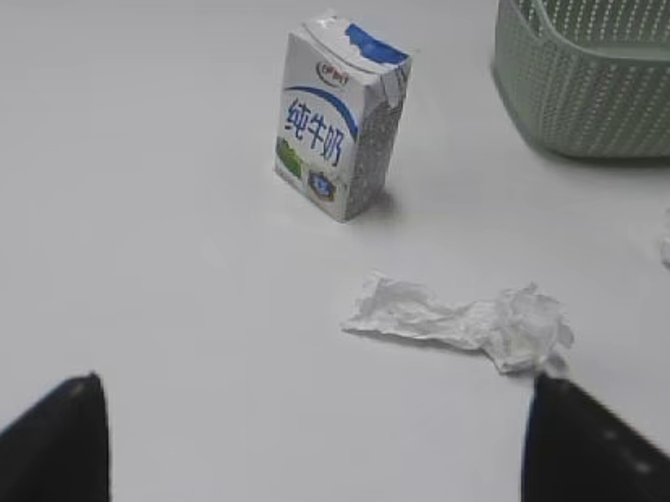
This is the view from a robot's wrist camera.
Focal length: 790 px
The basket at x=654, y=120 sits 0.49 m from the camera.
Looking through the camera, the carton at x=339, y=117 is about 0.39 m away.
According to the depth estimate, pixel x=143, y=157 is 0.48 m from the camera.
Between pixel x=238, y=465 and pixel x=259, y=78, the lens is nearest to pixel x=238, y=465.
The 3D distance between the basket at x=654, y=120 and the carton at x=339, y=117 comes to 0.21 m.
